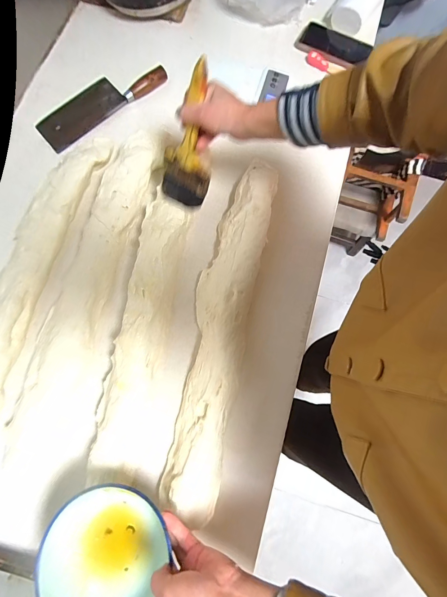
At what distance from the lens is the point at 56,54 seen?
2.414 ft

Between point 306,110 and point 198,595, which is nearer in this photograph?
point 198,595

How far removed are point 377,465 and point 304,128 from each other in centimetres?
39.0

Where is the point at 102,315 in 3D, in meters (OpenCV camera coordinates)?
(-0.215, 0.030, 0.557)

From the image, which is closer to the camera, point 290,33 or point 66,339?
point 66,339

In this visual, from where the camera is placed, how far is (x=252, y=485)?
0.484m

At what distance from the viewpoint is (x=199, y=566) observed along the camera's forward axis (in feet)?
1.107

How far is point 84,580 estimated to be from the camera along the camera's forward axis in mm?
389

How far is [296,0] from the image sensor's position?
0.691 metres

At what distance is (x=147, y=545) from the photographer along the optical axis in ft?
1.356

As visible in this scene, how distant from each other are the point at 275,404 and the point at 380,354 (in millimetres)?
300

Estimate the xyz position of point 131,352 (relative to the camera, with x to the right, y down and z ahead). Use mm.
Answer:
(-145, 85, 492)

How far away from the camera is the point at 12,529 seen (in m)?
0.473

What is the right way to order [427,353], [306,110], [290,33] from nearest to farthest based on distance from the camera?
[427,353]
[306,110]
[290,33]

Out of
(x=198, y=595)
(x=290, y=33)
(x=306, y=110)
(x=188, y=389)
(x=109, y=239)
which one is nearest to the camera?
(x=198, y=595)

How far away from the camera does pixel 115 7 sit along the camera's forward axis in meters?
0.739

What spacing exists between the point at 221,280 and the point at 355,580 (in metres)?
1.290

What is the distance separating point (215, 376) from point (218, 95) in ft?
1.342

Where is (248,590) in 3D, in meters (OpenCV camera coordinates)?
(0.025, 0.285, 0.305)

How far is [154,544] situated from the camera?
16.30 inches

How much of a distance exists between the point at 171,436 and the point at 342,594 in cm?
111.7

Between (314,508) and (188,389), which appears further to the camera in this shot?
(314,508)

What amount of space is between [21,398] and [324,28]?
100.7cm
